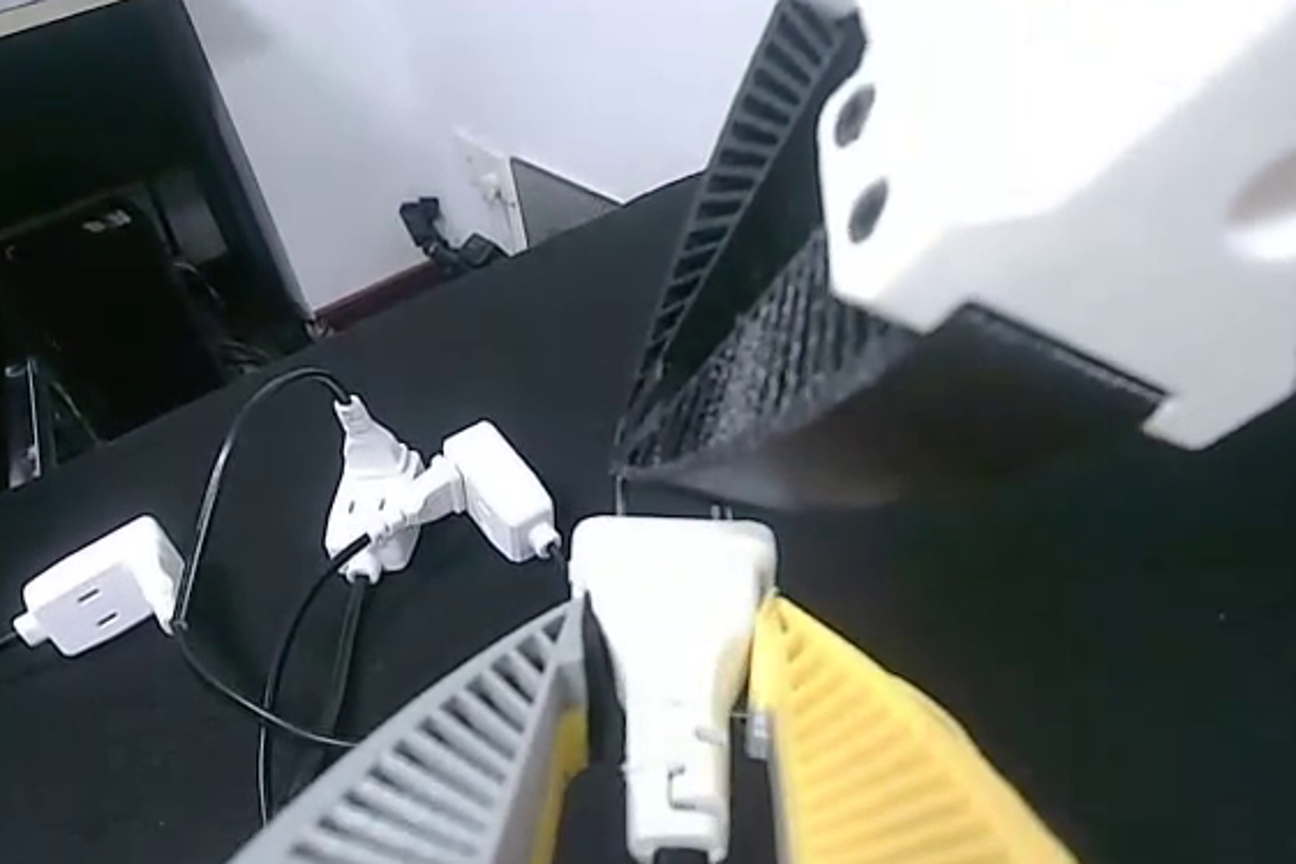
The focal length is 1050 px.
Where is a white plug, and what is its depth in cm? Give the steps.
Location: (116, 583)
Edge pixels: (76, 554), (119, 633)
Size in pixels = √((119 − 76)² + (633 − 554)²) = 90 px
Actual size ≈ 3.3 cm
Depth = focal length × actual size / size in pixels = 1050 × 3.3 / 90 = 38.5 cm
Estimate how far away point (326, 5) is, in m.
1.565
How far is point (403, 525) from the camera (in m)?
0.390
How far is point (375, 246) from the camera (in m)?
1.782
